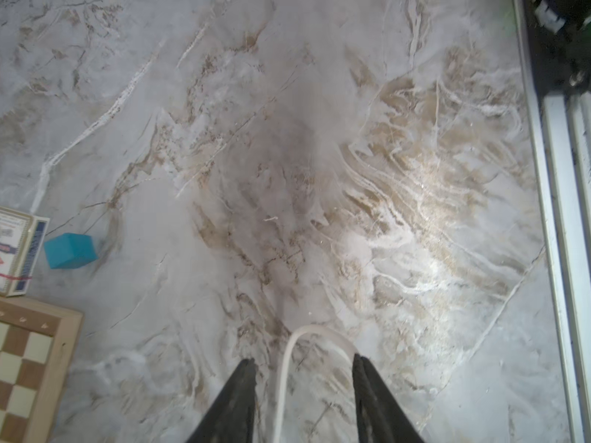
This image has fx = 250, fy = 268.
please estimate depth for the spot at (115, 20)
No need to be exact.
Around 35 cm.

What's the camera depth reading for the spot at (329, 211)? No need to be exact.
Around 29 cm.

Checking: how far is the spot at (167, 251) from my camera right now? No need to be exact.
Around 30 cm.

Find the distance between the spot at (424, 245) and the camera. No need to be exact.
Around 28 cm.

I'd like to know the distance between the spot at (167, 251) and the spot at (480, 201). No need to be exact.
Around 37 cm.

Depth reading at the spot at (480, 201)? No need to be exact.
Around 28 cm.

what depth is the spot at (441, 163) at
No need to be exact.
Around 29 cm.

